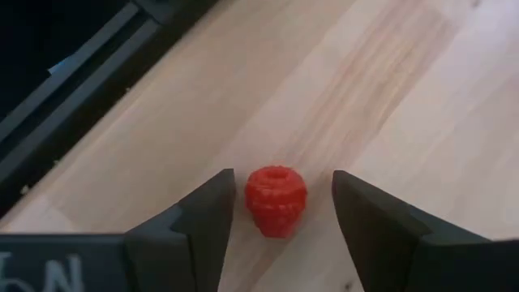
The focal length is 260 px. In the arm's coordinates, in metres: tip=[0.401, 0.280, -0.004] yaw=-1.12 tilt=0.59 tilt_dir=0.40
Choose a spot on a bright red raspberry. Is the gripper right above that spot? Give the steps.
Bright red raspberry: pixel (276, 199)
Spot straight below the gripper: (284, 189)
Error right in the image ≈ -0.004 m
Error up in the image ≈ -0.005 m
Image right, in the arm's axes = (cos(yaw), sin(yaw)) = (cos(-1.12), sin(-1.12)) = (0.436, -0.900)
Image up, in the arm's axes = (-sin(yaw), cos(yaw)) = (0.900, 0.436)
Move = error right * image right + error up * image up = -0.004 * (0.436, -0.900) + (-0.005) * (0.900, 0.436) = (-0.006, 0.001) m
New position = tip + move = (0.401, 0.280) + (-0.006, 0.001) = (0.395, 0.281) m
Length of the move = sqrt((-0.006)^2 + 0.001^2) = 0.006 m
Lined up (within 0.02 m)? 0.006 < 0.02, so yes
